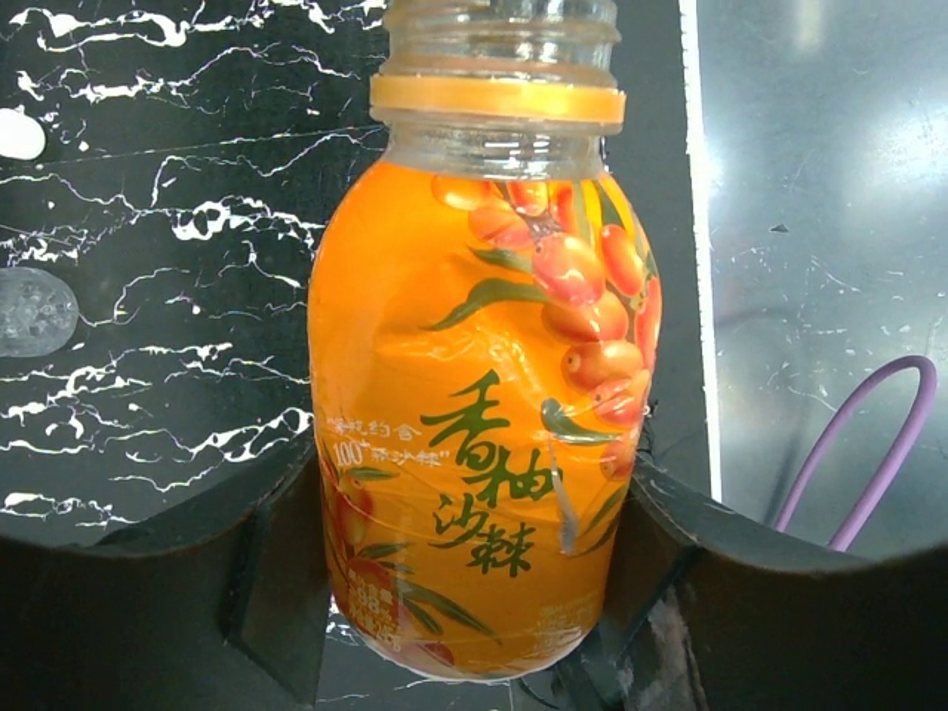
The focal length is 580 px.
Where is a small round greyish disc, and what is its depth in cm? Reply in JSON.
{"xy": [37, 302], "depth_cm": 40.7}
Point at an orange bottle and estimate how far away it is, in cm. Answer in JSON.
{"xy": [485, 292], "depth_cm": 8.2}
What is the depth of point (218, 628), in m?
0.073
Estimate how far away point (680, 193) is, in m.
0.393
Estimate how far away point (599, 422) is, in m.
0.090
